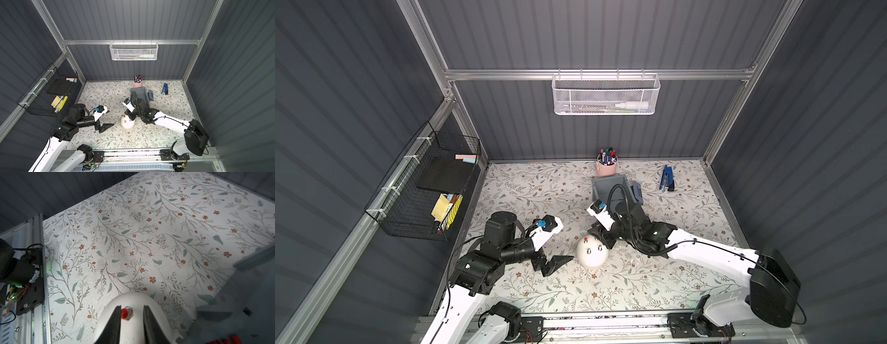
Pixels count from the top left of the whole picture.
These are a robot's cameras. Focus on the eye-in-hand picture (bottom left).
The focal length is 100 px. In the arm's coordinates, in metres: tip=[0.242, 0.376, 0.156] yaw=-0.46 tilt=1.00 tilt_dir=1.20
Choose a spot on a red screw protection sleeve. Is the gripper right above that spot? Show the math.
Red screw protection sleeve: at (124, 313)
Spot straight below the gripper: (136, 312)
Offset right in the picture ≈ -0.012 m
Offset up in the picture ≈ 0.000 m
Picture right, in the arm's axes = (cos(yaw), sin(yaw)) = (cos(-0.46), sin(-0.46)) = (0.896, -0.444)
Picture up, in the arm's axes = (-sin(yaw), cos(yaw)) = (0.444, 0.896)
Move = offset right × picture right + offset up × picture up = -0.012 × (0.896, -0.444) + 0.000 × (0.444, 0.896) = (-0.011, 0.005) m
Target = tip + move = (0.242, 0.376) + (-0.011, 0.005) = (0.231, 0.381) m
Length of the move = √((-0.011)² + 0.005²) = 0.012 m
Lined up (within 0.02 m)? 0.012 < 0.02, so yes
